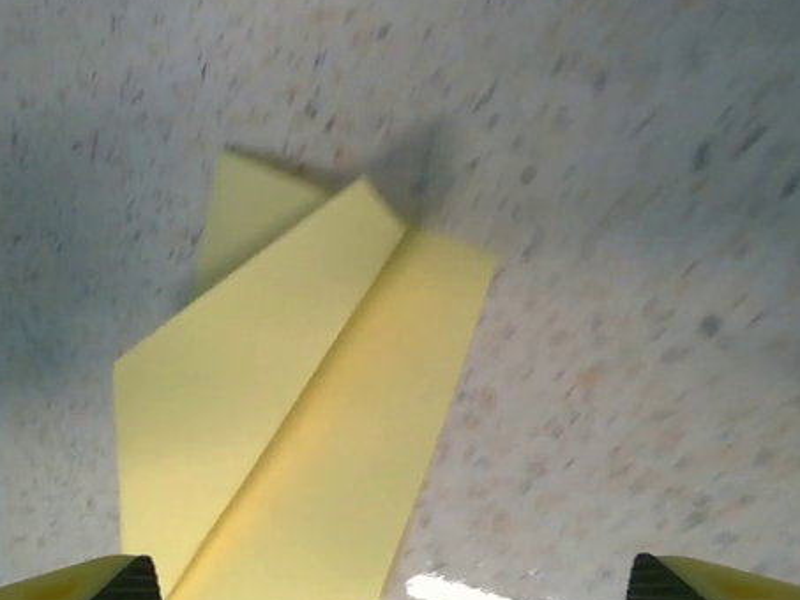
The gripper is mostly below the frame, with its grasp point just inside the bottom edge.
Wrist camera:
Q1. Relative to my gripper, is the paper at pixel [281, 412] on the left or the right?
A1. left

Q2. How far must the jaws travel forward to reach the level of the paper at pixel [281, 412]?
A2. 8.9 centimeters

